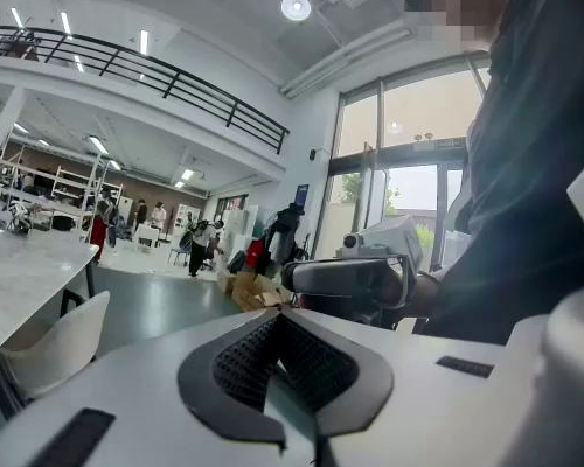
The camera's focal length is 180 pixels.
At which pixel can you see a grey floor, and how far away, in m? (155, 312), 1.63 m
